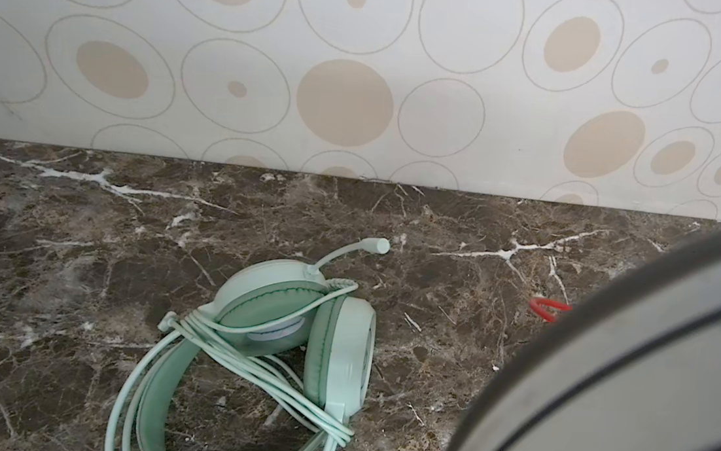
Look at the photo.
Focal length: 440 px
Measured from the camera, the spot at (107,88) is 51.7 centimeters away.
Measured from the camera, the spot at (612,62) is 45.9 centimeters away.
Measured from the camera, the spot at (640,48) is 44.4 centimeters away.
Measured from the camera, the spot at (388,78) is 49.2 centimeters away.
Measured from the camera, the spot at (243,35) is 46.6 centimeters away.
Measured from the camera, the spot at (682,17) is 41.6 centimeters away.
